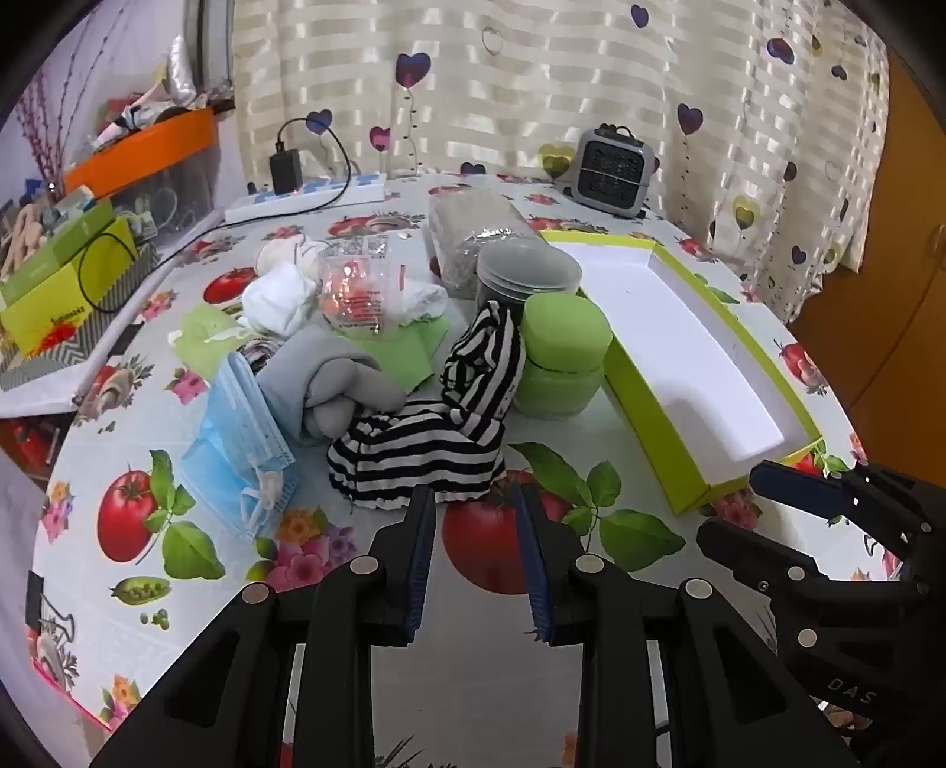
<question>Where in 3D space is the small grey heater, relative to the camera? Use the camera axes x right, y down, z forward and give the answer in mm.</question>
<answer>(207, -346, 443)</answer>
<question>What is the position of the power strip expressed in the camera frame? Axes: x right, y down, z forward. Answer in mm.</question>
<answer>(-150, -302, 437)</answer>
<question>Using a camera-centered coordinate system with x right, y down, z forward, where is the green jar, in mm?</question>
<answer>(48, -34, 178)</answer>
